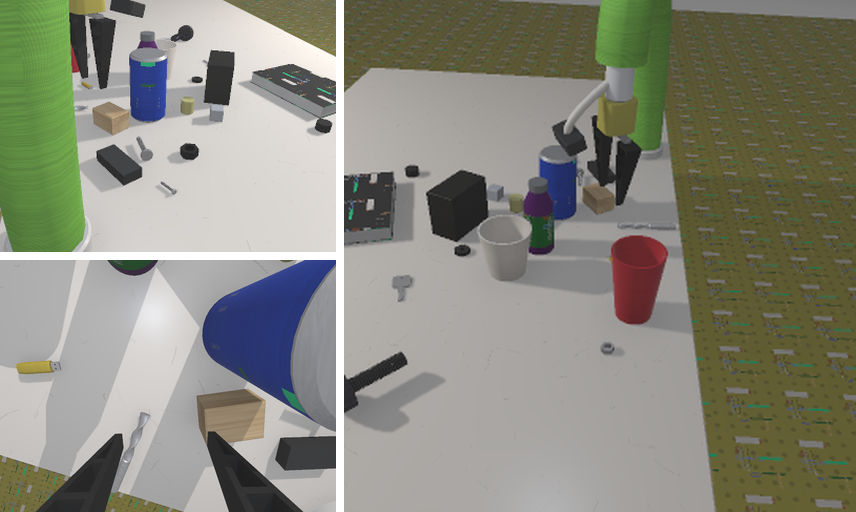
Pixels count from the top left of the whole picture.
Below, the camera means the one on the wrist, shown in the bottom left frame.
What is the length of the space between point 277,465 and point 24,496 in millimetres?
1312

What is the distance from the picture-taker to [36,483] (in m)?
0.967

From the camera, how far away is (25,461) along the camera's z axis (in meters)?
0.197

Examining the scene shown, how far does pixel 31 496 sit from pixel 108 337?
1.270 m

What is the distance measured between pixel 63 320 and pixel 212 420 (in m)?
0.155

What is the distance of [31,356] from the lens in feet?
0.534

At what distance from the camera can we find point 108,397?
17.9 centimetres

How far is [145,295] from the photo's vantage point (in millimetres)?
153

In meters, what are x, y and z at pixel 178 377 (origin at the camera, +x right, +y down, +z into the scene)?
(0.010, -0.008, 0.177)

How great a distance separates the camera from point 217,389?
0.184 meters

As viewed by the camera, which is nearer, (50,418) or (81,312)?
(81,312)

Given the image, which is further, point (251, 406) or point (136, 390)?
point (136, 390)

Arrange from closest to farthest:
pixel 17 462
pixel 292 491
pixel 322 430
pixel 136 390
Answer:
pixel 136 390
pixel 322 430
pixel 292 491
pixel 17 462

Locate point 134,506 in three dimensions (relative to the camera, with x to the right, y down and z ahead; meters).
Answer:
(-0.198, 0.716, 1.064)

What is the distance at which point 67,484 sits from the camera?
8.2cm

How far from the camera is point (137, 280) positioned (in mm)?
149

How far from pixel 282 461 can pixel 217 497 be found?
0.308 feet
